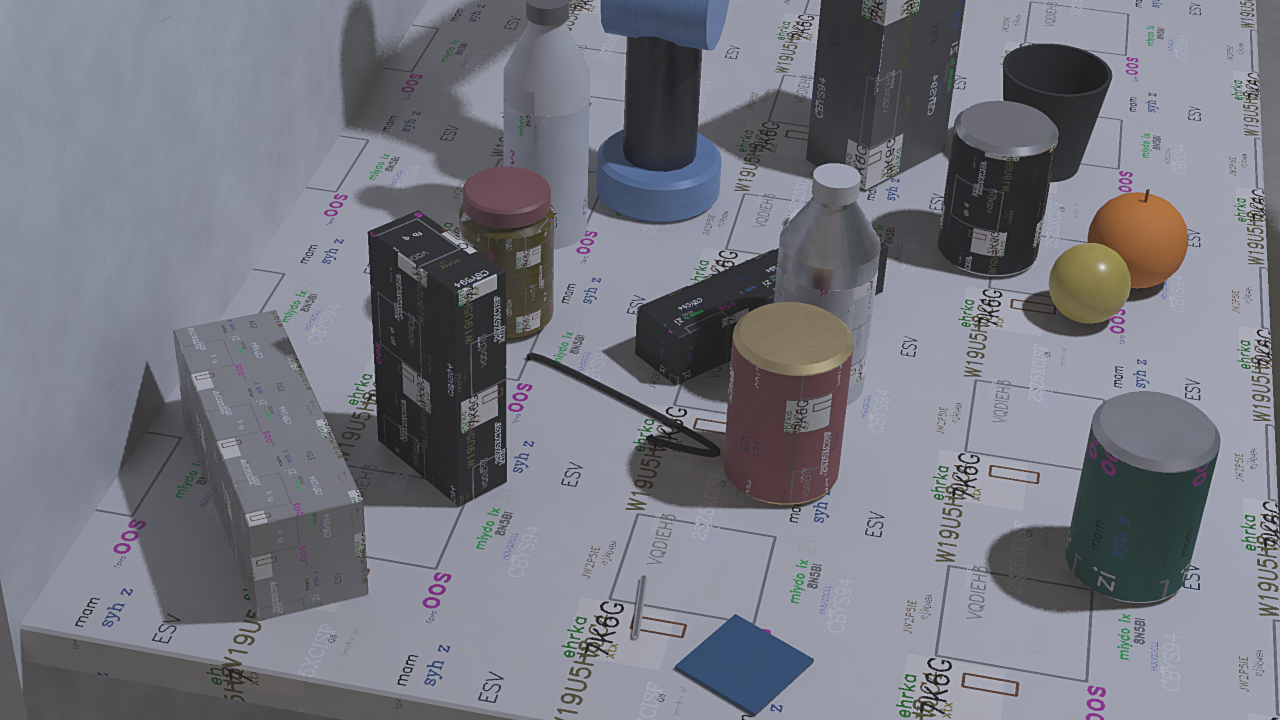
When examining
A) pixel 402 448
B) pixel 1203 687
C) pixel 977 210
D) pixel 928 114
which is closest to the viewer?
pixel 1203 687

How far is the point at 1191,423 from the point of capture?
1.235 m

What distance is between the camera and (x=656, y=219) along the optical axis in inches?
62.38

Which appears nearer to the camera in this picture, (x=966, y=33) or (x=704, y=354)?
(x=704, y=354)

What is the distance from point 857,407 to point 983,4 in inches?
24.30

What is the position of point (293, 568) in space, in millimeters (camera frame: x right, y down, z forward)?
(-199, 120, 1220)

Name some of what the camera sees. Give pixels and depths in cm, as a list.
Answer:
- tile (744, 664): 121.4 cm
- jar (514, 240): 140.9 cm

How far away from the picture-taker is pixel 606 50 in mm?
1805

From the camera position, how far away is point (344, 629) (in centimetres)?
123.0

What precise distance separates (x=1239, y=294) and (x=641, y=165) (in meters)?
0.448

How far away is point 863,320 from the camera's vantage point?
4.531 ft

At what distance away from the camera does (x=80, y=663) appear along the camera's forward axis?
123.0cm

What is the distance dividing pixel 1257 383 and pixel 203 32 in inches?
29.35

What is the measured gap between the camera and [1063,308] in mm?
1486

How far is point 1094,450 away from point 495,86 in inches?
27.58

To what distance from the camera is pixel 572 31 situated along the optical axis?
1830 millimetres

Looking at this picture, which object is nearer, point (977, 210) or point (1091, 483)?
point (1091, 483)

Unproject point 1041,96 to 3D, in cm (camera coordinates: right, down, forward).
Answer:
(30.3, -19.9, 160.1)
